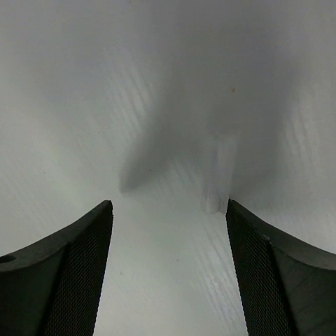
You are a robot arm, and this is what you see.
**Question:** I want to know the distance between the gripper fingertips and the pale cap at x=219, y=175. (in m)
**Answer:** roughly 0.032 m

